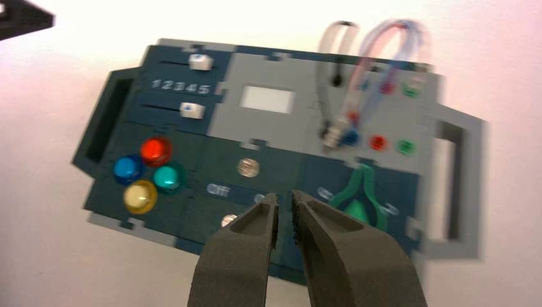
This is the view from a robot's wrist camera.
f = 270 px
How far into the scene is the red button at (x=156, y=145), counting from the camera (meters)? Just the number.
0.270
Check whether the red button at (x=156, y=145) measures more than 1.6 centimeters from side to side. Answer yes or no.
Yes
